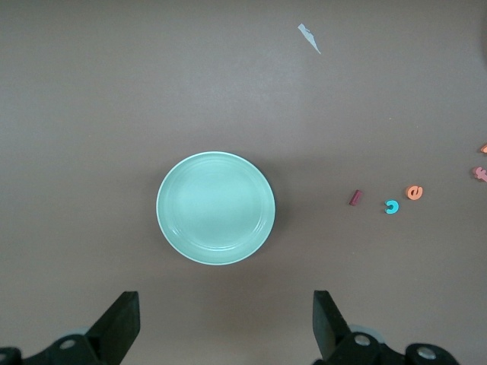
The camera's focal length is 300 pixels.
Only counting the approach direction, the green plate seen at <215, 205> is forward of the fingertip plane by 0.347 m.
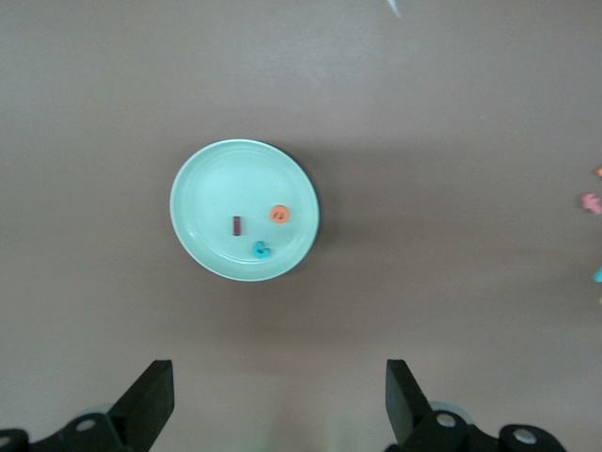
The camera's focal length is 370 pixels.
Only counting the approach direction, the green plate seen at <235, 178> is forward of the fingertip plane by 0.335 m.
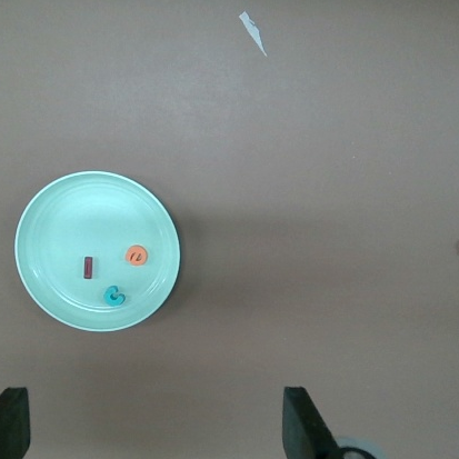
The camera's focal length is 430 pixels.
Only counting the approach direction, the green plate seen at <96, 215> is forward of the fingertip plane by 0.367 m.
